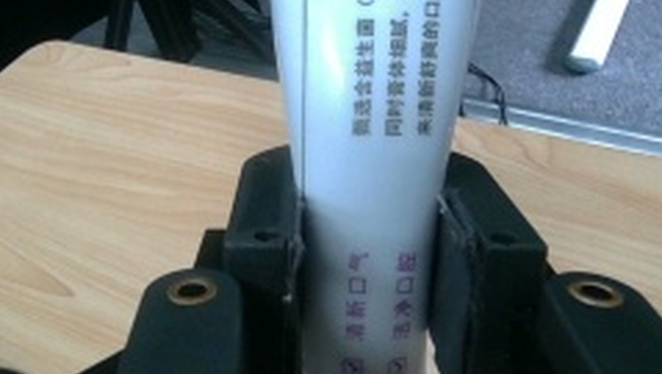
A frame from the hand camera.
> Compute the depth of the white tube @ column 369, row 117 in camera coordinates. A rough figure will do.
The white tube @ column 369, row 117 appears at a camera distance of 8 cm.
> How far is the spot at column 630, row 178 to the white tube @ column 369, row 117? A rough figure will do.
Going straight from the spot at column 630, row 178 to the white tube @ column 369, row 117 covers 29 cm.
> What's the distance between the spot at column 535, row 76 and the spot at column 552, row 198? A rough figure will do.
The Euclidean distance from the spot at column 535, row 76 to the spot at column 552, row 198 measures 105 cm.
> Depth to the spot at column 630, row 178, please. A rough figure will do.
The depth of the spot at column 630, row 178 is 32 cm.
